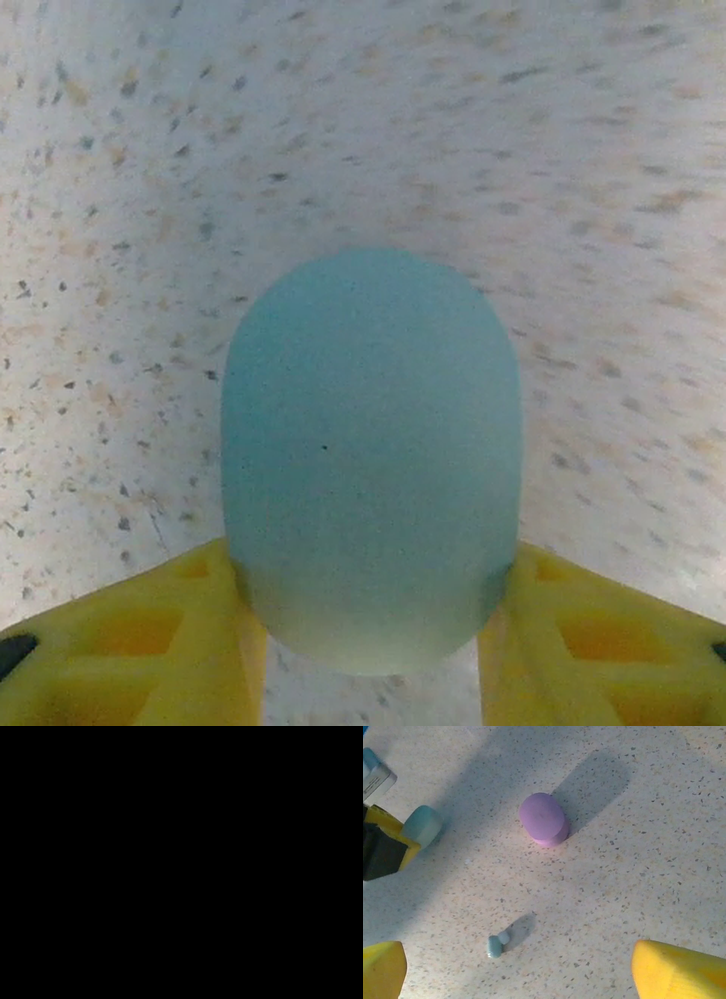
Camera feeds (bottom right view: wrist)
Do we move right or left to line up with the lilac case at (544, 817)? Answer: right
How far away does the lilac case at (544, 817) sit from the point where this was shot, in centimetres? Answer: I'd say 26.0 cm.
